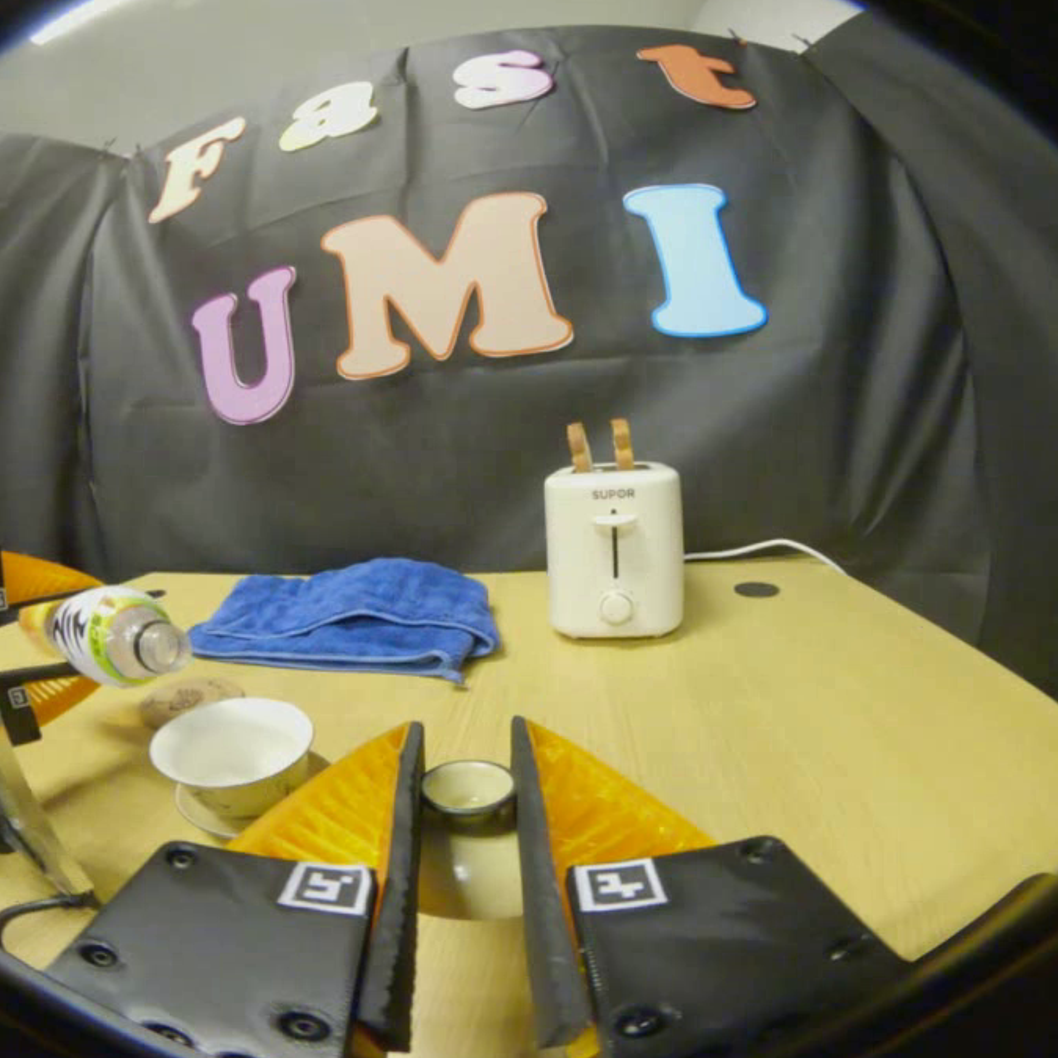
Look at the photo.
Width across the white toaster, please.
From the image, the width of the white toaster is estimated at 12.1 cm.
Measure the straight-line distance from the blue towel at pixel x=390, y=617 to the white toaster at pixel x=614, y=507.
The distance separating the blue towel at pixel x=390, y=617 and the white toaster at pixel x=614, y=507 is roughly 23.1 cm.
